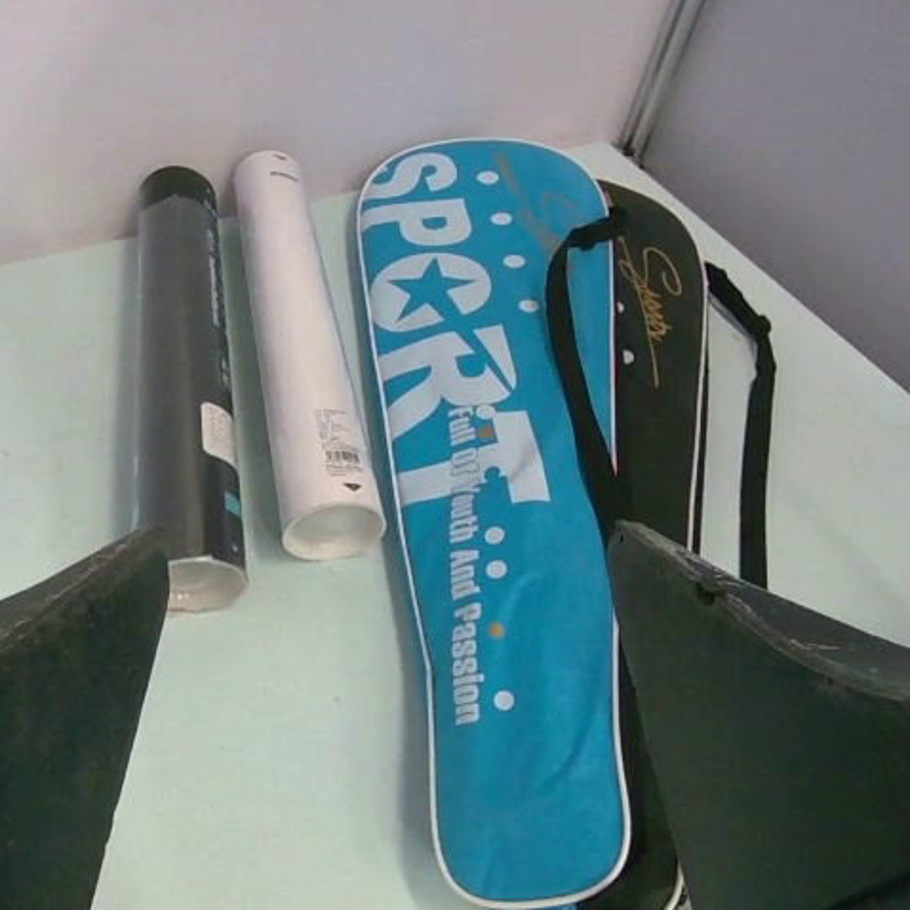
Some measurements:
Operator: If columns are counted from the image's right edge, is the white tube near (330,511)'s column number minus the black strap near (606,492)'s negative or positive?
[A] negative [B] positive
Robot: [B] positive
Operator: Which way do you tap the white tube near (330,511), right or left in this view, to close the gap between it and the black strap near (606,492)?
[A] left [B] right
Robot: [B] right
